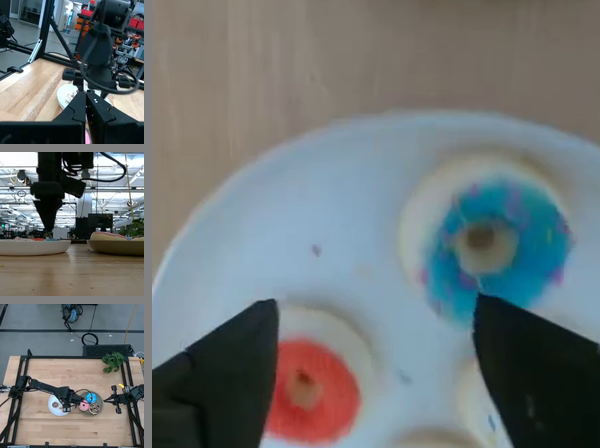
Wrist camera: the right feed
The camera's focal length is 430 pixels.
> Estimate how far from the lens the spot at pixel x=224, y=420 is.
65 mm
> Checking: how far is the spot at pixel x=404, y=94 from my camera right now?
146 mm
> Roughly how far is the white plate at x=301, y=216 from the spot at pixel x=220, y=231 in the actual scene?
29 mm
